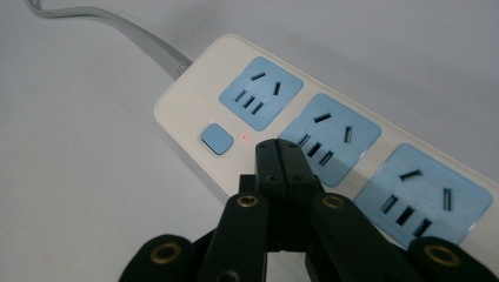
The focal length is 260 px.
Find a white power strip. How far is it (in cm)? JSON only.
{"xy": [243, 100], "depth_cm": 13.3}
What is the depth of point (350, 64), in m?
0.15
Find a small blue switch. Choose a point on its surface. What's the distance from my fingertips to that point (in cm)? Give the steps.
Where the fingertips would meet: pixel (269, 155), depth ≈ 11.2 cm
Small blue switch: pixel (215, 138), depth ≈ 12.9 cm
Forward = object depth - fingertip depth = 12.9 - 11.2 = 1.7 cm
Right of the fingertips ≈ -2.5 cm
Down from the fingertips ≈ -0.8 cm
Total distance = √(forward² + right² + down²) = √(1.7² + (-2.5)² + (-0.8)²) = 3.1 cm
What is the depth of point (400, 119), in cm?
13.5
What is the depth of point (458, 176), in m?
0.09
